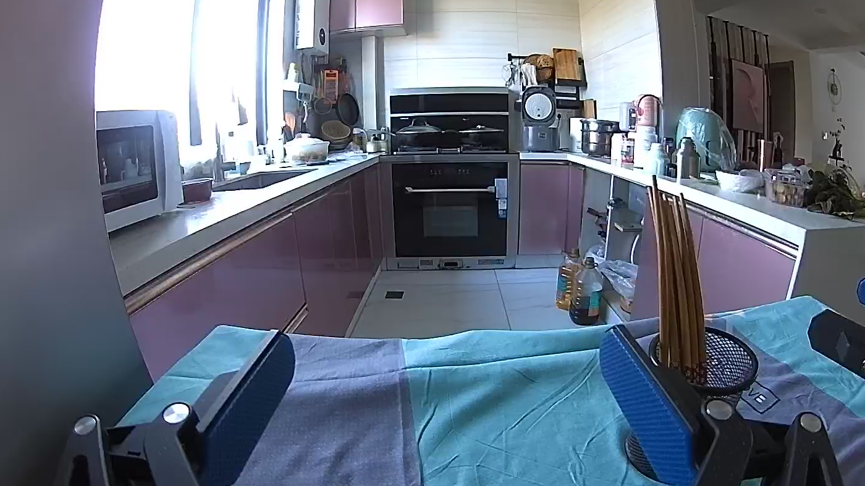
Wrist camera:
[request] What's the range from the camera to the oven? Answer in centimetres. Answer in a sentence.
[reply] Its depth is about 247 cm.
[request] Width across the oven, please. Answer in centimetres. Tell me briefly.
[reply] Around 83 cm across.
